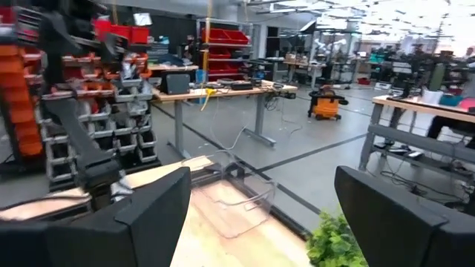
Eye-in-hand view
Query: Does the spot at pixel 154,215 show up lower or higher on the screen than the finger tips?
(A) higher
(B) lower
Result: B
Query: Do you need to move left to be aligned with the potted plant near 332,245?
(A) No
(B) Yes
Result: A
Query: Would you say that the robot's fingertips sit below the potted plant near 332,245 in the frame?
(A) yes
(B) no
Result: B
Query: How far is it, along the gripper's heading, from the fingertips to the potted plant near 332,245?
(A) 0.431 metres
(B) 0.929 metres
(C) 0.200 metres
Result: C
